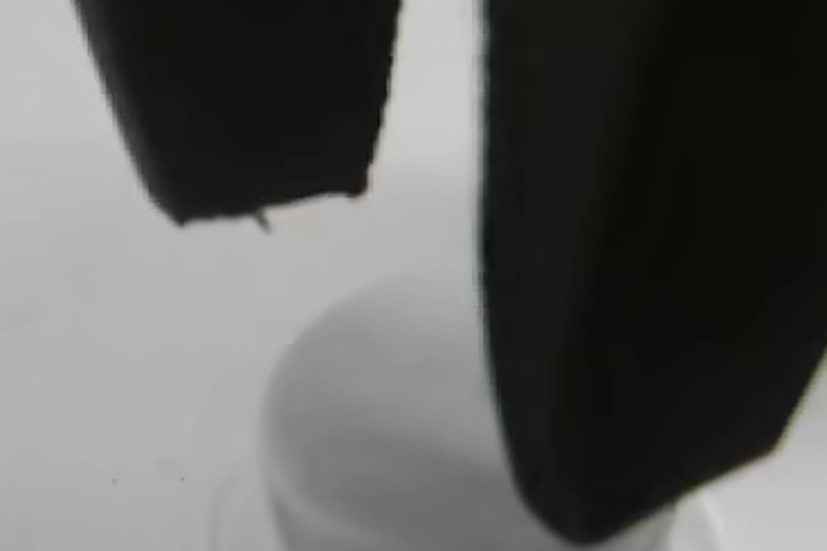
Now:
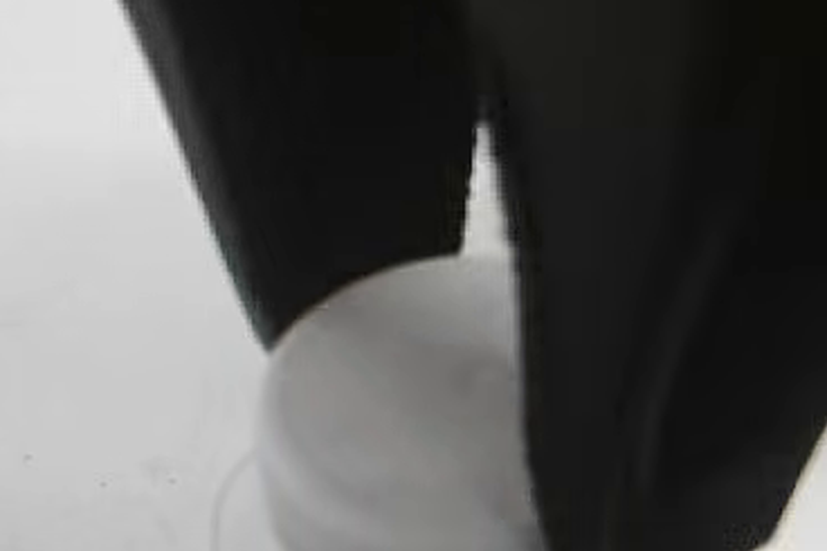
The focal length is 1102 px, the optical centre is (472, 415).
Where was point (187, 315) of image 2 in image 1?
[193, 310]
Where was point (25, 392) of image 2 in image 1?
[32, 387]
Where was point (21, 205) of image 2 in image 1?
[28, 199]
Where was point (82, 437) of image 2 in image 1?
[87, 432]
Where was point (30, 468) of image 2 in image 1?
[36, 463]
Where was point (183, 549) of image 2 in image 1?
[187, 545]
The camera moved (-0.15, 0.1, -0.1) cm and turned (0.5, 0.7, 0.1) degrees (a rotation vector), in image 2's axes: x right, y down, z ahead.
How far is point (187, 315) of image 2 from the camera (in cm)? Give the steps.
Same point in image 1: (193, 310)
Lens distortion: small
Without the rotation = (193, 310) rotated by (-0.5, -0.7, -0.1) degrees = (179, 320)
Shift in x = 179 − 187 = -8 px, too small to triangulate
Depth by eye ≈ 24.7 cm
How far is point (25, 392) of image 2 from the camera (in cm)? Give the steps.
Same point in image 1: (32, 387)
Lens distortion: small
Without the rotation = (32, 387) rotated by (-0.5, -0.7, -0.1) degrees = (16, 397)
Shift in x = 16 − 25 = -9 px, too small to triangulate
Depth by eye ≈ 23.1 cm
